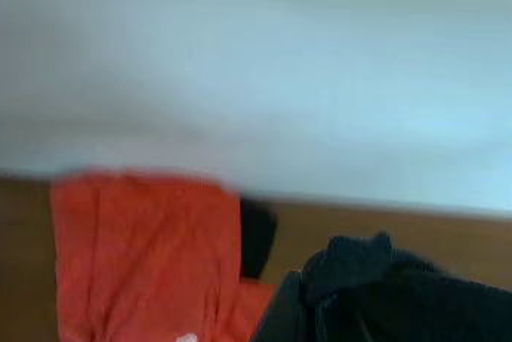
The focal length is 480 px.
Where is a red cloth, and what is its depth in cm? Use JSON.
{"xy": [159, 308], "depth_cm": 59.2}
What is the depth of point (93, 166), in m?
0.737
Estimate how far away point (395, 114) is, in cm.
59.8
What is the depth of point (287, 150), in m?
0.667
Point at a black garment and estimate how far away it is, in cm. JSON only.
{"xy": [336, 319], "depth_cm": 7.2}
